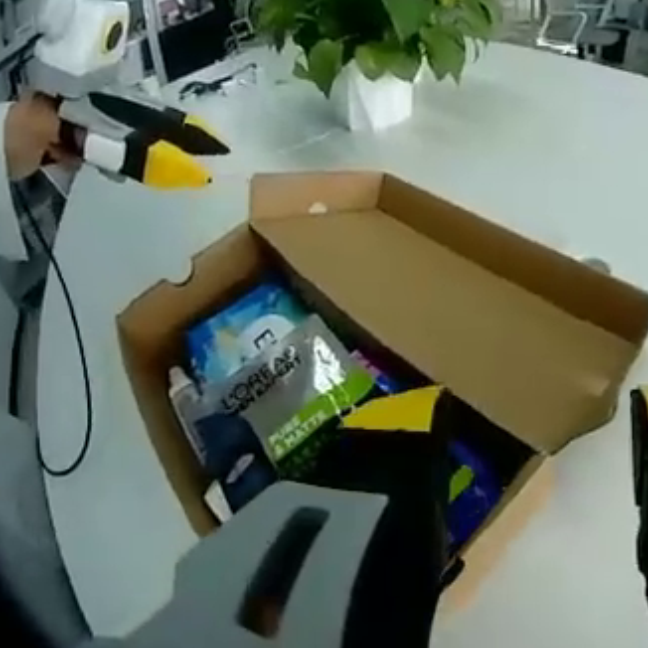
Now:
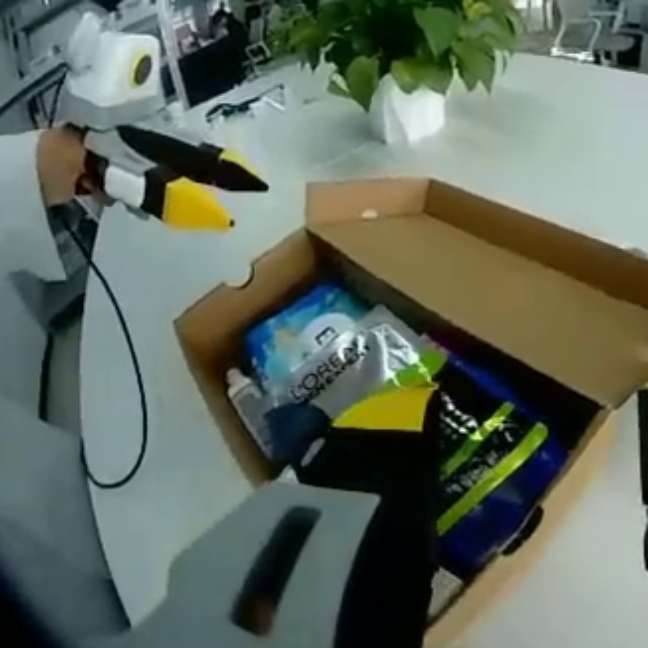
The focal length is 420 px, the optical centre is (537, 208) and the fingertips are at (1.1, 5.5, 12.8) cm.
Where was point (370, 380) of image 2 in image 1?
[299, 396]
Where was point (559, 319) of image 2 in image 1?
[507, 337]
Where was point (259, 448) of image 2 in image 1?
[194, 455]
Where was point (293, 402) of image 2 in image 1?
[223, 412]
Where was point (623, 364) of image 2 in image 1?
[569, 397]
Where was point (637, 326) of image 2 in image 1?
[590, 352]
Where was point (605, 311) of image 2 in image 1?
[558, 330]
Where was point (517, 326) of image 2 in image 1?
[454, 348]
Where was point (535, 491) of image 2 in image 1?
[464, 533]
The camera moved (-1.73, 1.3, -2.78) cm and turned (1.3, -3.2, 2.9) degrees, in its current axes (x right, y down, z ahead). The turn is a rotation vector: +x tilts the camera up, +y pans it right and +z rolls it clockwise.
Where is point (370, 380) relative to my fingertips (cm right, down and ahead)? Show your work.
Same point in image 1: (299, 396)
Lens distortion: too large to triangulate
Depth ≈ 21.9 cm
Right of the camera ≈ -9.9 cm
Down from the camera ≈ 10.2 cm
Offset = (right, down, depth) - fingertips = (-9.9, 10.2, 21.9) - (1.1, 5.5, 12.8) = (-11.0, 4.7, 9.1) cm
If I closed now, would that point be between the fingertips? no
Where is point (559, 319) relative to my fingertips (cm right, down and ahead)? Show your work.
Same point in image 1: (507, 337)
Lens distortion: too large to triangulate
Depth ≈ 27.8 cm
Right of the camera ≈ 1.5 cm
Down from the camera ≈ 7.5 cm
Offset = (right, down, depth) - fingertips = (1.5, 7.5, 27.8) - (1.1, 5.5, 12.8) = (0.4, 2.0, 15.0) cm
If I closed now, would that point be between the fingertips? no
